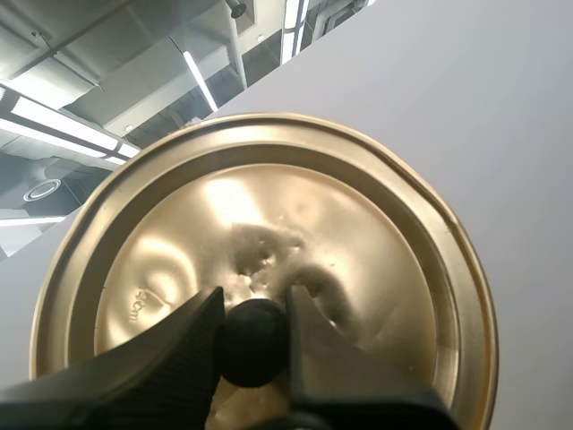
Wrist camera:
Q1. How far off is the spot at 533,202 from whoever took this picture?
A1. It's about 35.2 cm away.

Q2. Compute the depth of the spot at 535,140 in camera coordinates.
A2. I'd say 36.6 cm.

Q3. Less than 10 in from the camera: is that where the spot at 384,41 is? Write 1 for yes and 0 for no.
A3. 0

